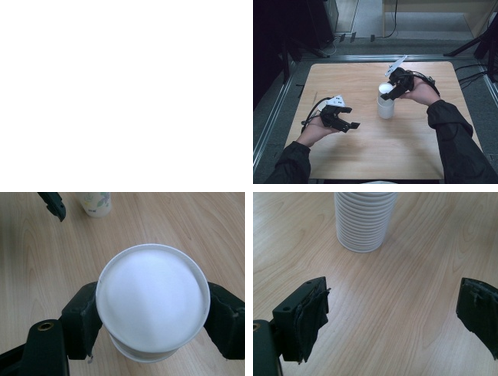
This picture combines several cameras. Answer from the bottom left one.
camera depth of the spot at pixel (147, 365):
22.7cm
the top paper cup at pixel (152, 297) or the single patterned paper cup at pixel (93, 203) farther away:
The single patterned paper cup
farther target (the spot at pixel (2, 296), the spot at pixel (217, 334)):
The spot at pixel (2, 296)
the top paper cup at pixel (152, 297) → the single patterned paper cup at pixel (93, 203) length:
26.0cm
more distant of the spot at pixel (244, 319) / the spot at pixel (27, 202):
The spot at pixel (27, 202)
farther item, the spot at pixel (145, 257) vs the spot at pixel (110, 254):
The spot at pixel (110, 254)
